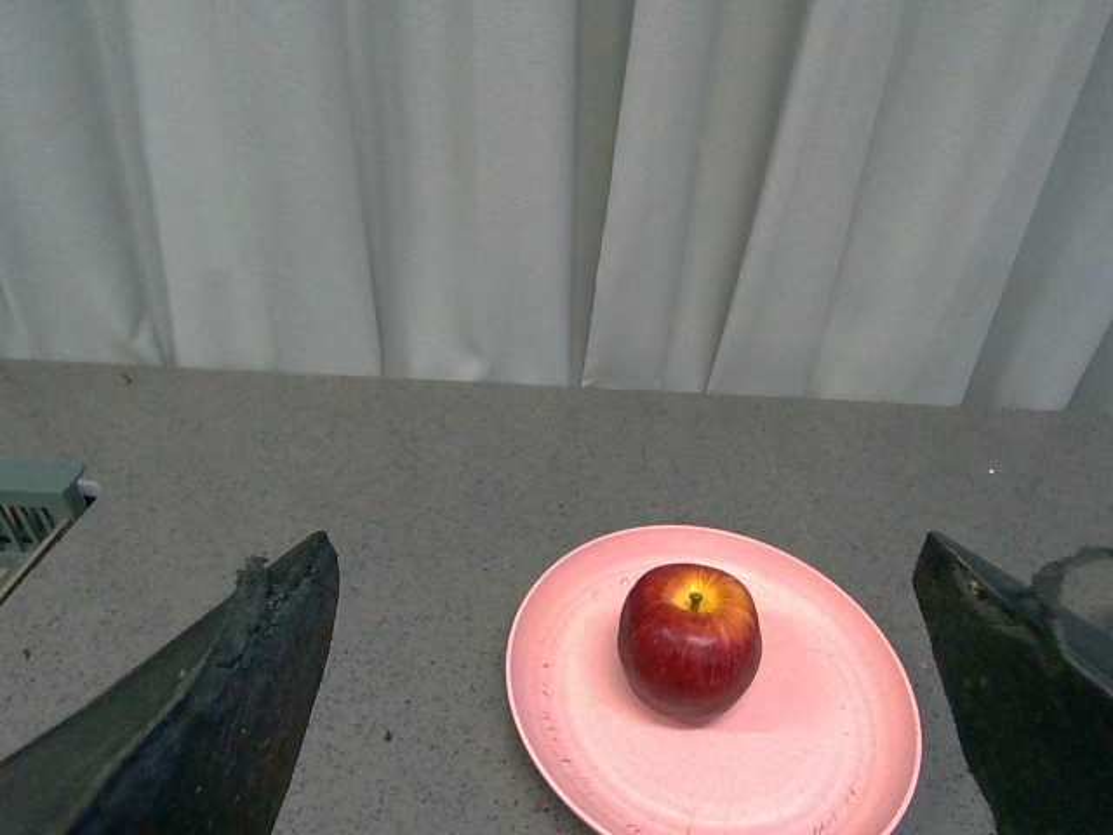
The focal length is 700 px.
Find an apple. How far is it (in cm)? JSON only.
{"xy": [689, 639], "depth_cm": 34.8}
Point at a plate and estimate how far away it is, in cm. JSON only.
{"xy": [833, 733], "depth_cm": 38.1}
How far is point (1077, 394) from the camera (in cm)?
72.0
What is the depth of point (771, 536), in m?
0.528
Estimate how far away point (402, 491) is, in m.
0.550
